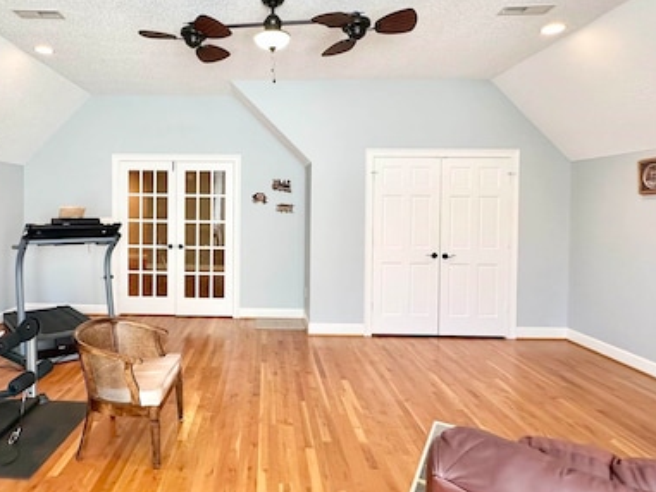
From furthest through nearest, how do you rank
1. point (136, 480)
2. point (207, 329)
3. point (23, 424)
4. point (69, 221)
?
point (207, 329), point (69, 221), point (23, 424), point (136, 480)

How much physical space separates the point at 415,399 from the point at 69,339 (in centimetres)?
325

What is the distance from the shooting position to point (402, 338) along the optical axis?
18.6ft

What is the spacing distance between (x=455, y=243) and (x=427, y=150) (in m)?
1.14

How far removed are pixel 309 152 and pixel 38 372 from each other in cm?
363

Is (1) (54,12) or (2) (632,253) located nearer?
(1) (54,12)

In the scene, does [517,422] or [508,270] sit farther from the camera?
[508,270]

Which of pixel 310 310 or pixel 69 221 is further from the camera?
pixel 310 310

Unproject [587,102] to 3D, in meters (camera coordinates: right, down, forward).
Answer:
(2.41, -1.40, 4.76)

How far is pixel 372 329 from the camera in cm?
567

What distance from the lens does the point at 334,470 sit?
2730 millimetres

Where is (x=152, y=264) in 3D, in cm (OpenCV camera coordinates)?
(-247, 24, 600)

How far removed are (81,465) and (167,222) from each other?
390cm

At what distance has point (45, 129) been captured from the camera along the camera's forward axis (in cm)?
524

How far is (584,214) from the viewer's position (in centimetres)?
565

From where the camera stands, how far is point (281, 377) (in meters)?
4.15

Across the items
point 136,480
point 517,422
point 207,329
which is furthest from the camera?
point 207,329

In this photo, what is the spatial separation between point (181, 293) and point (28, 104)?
120 inches

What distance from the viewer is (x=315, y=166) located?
212 inches

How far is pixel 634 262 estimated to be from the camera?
16.3 ft

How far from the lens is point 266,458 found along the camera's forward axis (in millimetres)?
2779

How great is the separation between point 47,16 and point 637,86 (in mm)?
4802

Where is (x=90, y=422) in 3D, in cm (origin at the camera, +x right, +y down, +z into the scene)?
(-143, 105, 256)
